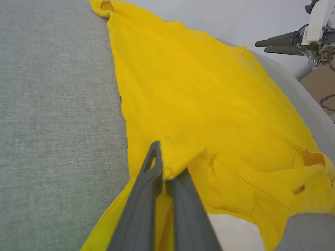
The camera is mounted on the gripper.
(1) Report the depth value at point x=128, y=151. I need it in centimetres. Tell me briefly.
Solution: The range from the camera to point x=128, y=151 is 13.3 cm.
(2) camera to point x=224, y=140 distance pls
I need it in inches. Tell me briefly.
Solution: Point x=224, y=140 is at a depth of 7.3 in.
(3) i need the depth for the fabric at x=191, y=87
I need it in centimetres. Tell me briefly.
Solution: The depth of the fabric at x=191, y=87 is 20.7 cm.
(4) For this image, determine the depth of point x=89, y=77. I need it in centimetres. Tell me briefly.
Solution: The z-distance from the camera to point x=89, y=77 is 15.6 cm.
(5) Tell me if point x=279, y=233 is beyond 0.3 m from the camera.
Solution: no
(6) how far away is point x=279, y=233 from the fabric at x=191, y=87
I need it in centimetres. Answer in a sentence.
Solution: In the real scene, the fabric at x=191, y=87 and point x=279, y=233 are separated by 16.0 cm, point to point.
